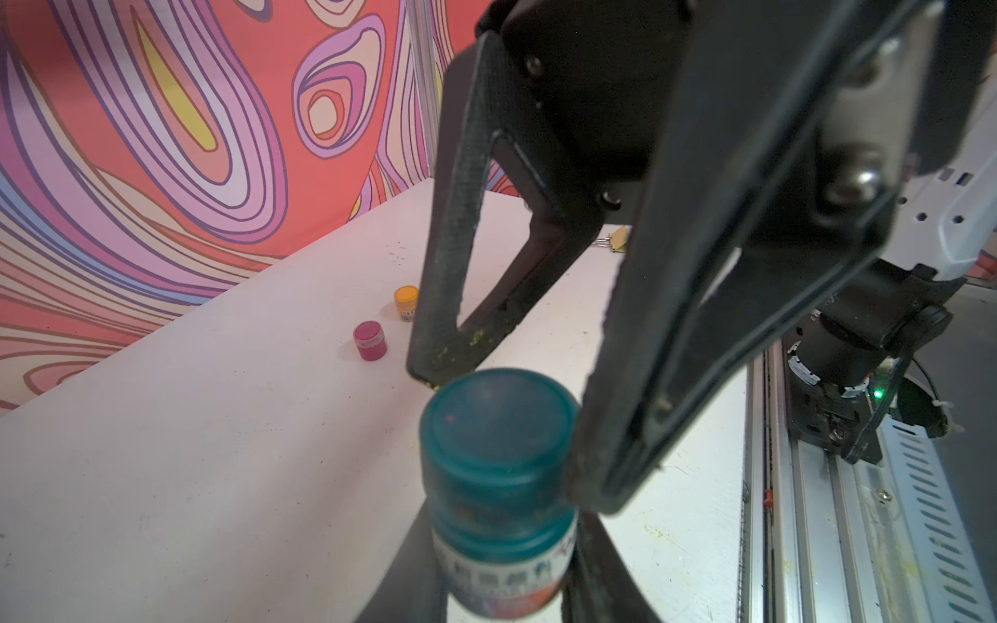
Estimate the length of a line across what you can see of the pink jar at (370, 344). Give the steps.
Real size ≈ 4.6 cm
Edge pixels: (364, 321), (375, 360)
Size in pixels = √((375 − 364)² + (360 − 321)²) = 41 px
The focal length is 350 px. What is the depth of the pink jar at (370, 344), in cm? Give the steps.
Distance from the camera = focal length × real size / size in pixels = 350 × 4.6 / 41 = 39.3 cm
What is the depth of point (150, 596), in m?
0.260
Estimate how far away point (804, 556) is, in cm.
27.1
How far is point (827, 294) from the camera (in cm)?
7.1
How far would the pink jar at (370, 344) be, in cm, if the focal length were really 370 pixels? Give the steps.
Distance from the camera = focal length × real size / size in pixels = 370 × 4.6 / 41 = 41.5 cm
